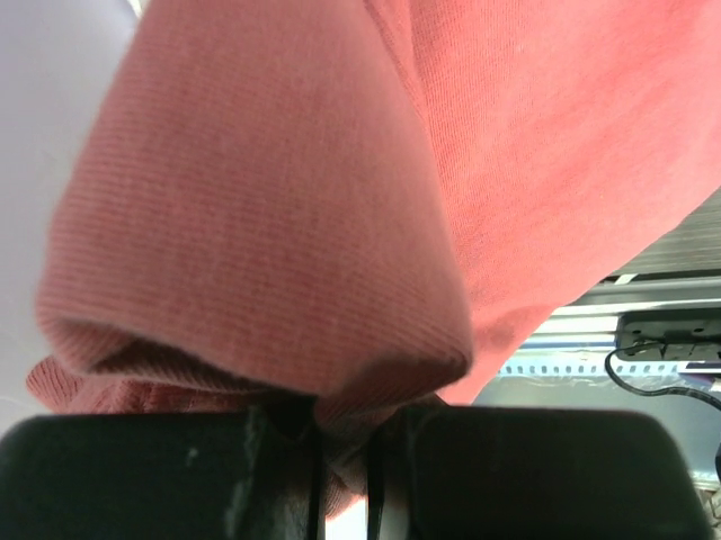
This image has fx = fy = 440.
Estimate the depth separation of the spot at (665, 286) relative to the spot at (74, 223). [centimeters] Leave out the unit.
25.0
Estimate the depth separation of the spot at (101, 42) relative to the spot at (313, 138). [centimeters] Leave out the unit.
10.4
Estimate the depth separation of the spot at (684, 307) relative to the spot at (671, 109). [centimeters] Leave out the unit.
15.8
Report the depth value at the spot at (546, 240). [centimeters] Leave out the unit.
19.2
